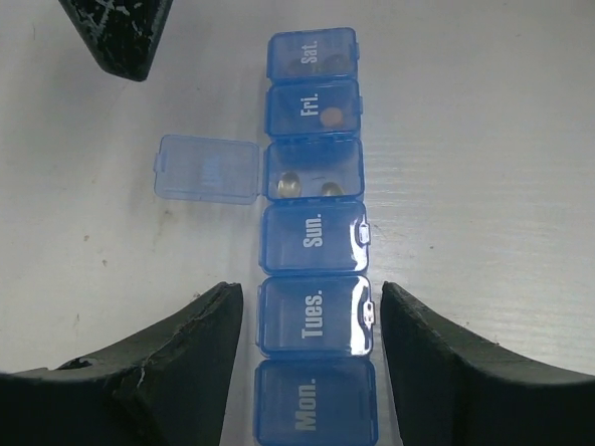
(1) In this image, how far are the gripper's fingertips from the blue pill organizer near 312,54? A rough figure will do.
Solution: 4 in
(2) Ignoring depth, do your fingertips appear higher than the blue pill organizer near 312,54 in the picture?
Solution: no
